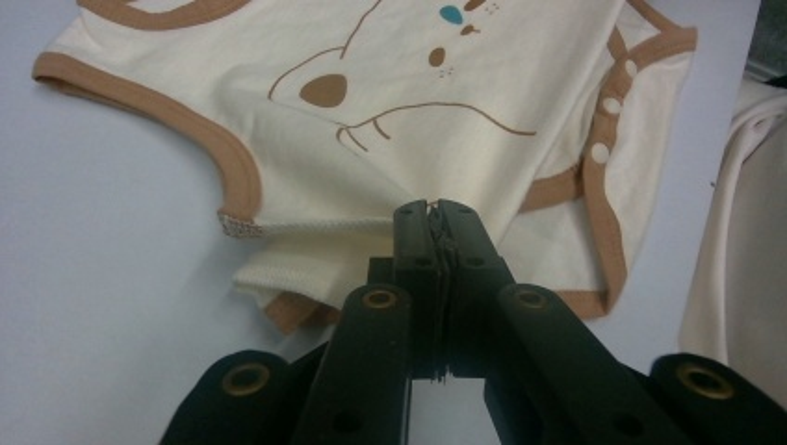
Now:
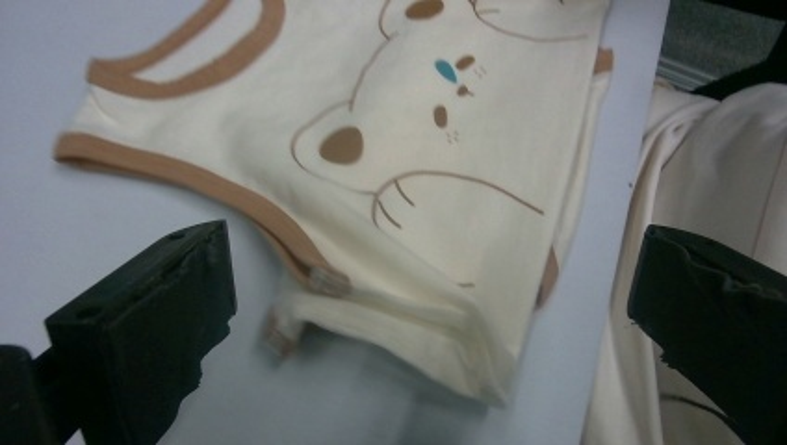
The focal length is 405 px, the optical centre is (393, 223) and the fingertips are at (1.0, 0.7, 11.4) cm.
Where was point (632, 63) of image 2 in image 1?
[719, 46]
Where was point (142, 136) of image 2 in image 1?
[123, 64]
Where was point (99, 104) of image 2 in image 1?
[86, 28]
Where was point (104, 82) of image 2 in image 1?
[94, 6]
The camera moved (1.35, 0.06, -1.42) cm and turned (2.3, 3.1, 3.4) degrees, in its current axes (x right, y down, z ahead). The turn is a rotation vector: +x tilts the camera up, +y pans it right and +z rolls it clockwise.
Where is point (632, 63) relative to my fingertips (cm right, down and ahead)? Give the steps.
Match in image 1: (719, 46)
Lens distortion: small
Without the rotation = (719, 46) rotated by (-2.3, -3.1, -3.4) degrees = (670, 54)
Shift in x = 670 − 632 = 38 px
Pixels from centre = 670 − 393 = 277 px
Depth = (focal length × move right − pixels from centre × move ahead) / shift = (405 × 1.35 − 277 × (-1.42)) / 38 = (546.75 − (-393.34)) / 38 = 940.09 / 38 = 24.7 cm
Right of the camera = (x − centre x) × depth / focal length = (632 − 393) × 24.7 / 405 = 14.6 cm
Down from the camera = (y − centre y) × depth / focal length = (63 − 223) × 24.7 / 405 = -9.8 cm
Offset = (right, down, depth) − fingertips = (14.6, -9.8, 24.7) − (1.0, 0.7, 11.4) = (13.6, -10.5, 13.3) cm
Between the fingers? no
